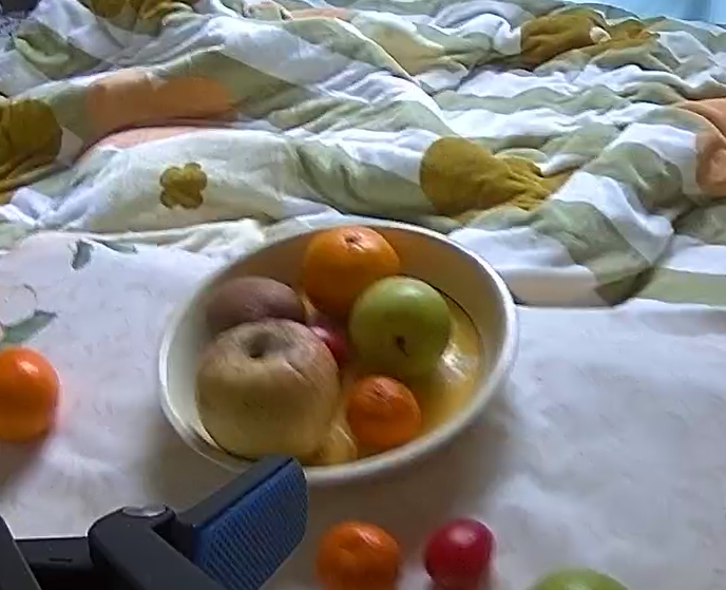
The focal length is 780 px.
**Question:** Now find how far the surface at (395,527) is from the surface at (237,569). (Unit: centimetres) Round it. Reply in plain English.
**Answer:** 26 centimeters or so.

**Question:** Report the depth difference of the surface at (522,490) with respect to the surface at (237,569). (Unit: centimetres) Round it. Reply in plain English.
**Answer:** The surface at (522,490) is 26 centimeters farther back.

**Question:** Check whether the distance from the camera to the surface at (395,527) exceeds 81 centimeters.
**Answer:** nope

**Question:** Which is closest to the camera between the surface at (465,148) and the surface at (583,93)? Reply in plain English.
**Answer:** The closer one is the surface at (465,148).

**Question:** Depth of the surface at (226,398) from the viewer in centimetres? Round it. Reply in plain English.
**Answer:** Estimated at 36 centimeters.

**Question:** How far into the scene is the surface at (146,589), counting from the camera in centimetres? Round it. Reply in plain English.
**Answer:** About 8 centimeters from the camera.

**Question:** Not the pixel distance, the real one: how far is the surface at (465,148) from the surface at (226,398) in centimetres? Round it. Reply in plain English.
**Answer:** I'd say 58 centimeters.

